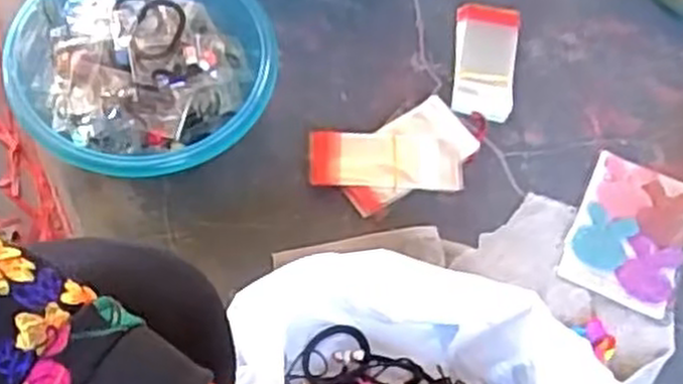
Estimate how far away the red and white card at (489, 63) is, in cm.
75.6
